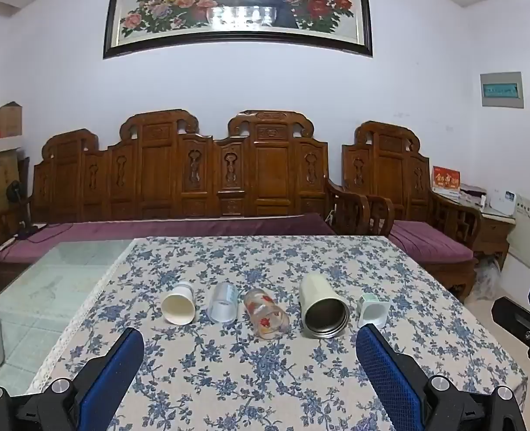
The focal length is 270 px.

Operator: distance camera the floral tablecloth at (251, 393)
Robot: 13.4 inches
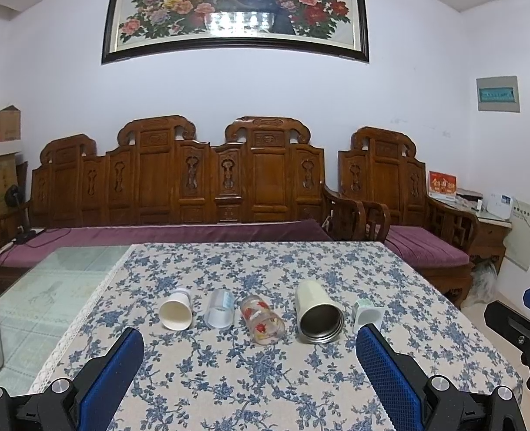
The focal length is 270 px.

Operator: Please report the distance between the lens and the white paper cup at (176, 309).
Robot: 19.3 inches
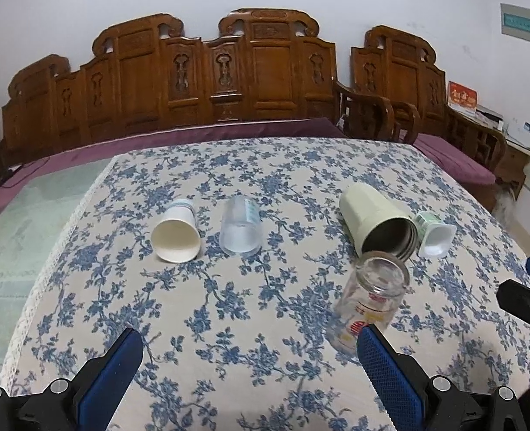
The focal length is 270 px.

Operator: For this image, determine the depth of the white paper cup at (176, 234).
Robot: 13.6 inches
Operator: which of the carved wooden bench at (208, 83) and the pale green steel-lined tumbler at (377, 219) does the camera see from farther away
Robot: the carved wooden bench
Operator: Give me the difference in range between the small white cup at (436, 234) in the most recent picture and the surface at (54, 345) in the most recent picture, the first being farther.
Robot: 5.3 inches
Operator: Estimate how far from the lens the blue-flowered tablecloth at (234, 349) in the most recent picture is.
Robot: 10.1 inches
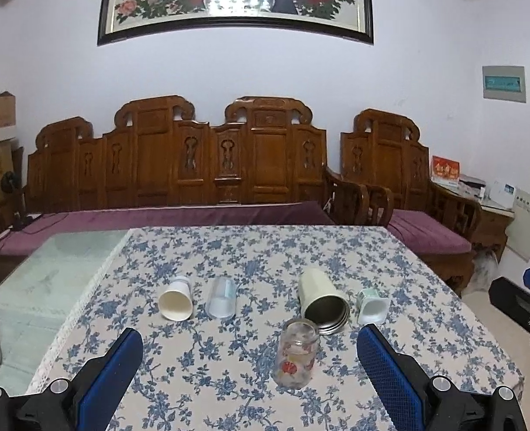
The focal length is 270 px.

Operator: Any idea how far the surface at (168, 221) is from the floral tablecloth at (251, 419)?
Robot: 44.7 inches
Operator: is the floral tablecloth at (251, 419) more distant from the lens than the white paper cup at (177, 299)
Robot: no
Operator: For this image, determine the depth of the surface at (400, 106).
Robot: 62.9 inches
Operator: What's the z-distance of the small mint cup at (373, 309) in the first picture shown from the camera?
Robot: 19.5 inches
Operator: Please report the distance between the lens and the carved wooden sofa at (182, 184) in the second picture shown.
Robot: 62.2 inches
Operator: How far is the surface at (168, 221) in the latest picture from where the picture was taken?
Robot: 50.9 inches
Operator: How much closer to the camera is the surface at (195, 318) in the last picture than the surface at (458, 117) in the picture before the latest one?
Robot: 30.8 inches
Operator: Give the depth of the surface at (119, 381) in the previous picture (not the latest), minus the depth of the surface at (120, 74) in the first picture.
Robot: -53.5 inches
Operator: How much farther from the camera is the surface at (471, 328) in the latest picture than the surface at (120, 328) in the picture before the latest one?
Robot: 7.5 inches
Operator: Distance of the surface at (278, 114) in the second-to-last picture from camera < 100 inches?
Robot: yes
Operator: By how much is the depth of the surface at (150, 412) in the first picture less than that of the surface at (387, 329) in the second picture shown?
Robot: 8.8 inches
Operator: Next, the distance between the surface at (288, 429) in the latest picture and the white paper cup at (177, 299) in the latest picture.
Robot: 12.4 inches
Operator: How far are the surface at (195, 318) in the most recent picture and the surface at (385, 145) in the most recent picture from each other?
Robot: 64.0 inches
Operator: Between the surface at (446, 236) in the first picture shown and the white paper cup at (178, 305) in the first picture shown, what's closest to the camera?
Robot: the white paper cup at (178, 305) in the first picture shown
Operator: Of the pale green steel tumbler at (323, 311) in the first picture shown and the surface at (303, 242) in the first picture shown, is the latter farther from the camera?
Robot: yes
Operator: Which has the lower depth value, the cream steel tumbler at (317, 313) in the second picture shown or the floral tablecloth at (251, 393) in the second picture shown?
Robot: the floral tablecloth
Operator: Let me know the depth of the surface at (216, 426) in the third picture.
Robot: 7.3 inches
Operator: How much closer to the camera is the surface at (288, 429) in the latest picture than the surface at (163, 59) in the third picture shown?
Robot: 35.2 inches
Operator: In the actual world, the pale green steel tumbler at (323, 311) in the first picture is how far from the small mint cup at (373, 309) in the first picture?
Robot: 4.3 inches
